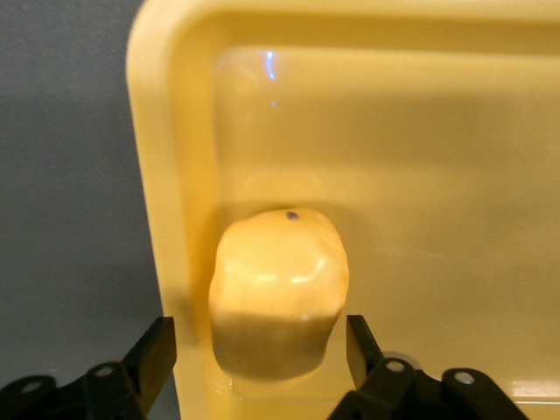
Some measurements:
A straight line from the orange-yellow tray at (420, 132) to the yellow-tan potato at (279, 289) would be 9.2cm long.
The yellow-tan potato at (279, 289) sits 13.1cm from the camera.
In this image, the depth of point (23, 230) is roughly 17.0cm.
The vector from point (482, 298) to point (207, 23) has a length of 19.4cm.
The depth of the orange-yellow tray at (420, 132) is 14.9cm.
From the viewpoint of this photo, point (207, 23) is 11.7cm away.
